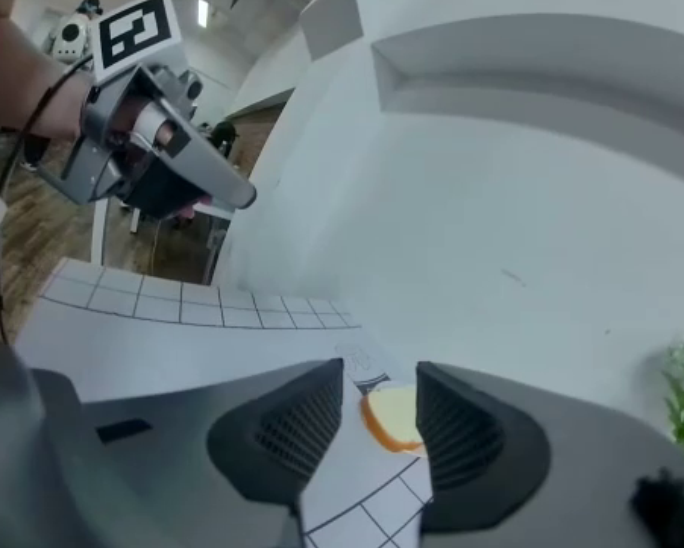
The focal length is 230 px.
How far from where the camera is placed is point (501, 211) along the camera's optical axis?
0.347m

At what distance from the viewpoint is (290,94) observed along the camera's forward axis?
1.164 m

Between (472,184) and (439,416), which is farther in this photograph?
(472,184)

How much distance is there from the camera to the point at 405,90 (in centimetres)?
56.5

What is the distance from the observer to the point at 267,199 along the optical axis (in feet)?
2.192

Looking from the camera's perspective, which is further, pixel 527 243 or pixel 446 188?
pixel 446 188

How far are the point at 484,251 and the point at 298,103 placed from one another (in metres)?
0.777

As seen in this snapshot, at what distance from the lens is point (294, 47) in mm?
1377

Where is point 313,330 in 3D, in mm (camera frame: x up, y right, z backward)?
(-112, -58, -459)

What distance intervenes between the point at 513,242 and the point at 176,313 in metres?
0.562

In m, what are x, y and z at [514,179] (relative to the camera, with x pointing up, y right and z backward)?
(0.172, 0.320, -0.328)

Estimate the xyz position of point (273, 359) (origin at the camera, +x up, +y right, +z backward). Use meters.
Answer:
(-0.131, -0.106, -0.348)

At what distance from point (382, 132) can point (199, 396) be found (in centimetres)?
74.1

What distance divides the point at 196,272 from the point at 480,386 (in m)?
2.269

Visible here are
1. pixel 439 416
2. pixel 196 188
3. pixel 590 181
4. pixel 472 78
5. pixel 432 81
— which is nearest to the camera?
pixel 439 416

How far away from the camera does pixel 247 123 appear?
2.317 metres

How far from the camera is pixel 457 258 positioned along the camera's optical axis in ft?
1.334

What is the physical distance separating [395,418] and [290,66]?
1.961m

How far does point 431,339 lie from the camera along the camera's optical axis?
1.399 ft

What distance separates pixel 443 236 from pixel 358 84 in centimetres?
52.4

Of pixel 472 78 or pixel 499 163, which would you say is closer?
pixel 499 163

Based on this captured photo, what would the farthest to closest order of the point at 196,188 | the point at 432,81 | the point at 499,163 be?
the point at 432,81 > the point at 499,163 > the point at 196,188

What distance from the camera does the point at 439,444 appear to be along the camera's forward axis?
79mm
